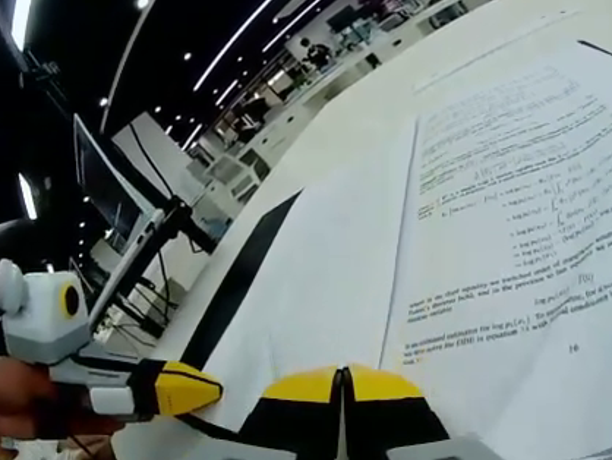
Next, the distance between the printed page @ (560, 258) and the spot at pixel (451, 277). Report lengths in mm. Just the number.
48
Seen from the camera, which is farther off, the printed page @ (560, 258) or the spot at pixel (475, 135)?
spot at pixel (475, 135)
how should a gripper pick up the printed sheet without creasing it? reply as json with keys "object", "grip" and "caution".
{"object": "printed sheet", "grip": "pinch lightly at one edge and lift slowly", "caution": "don't squeeze or drag it, since paper creases and tears easily"}
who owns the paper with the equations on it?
i can't tell who owns it from the photo.
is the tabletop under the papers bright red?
no, the tabletop is a pale, whitish colour.
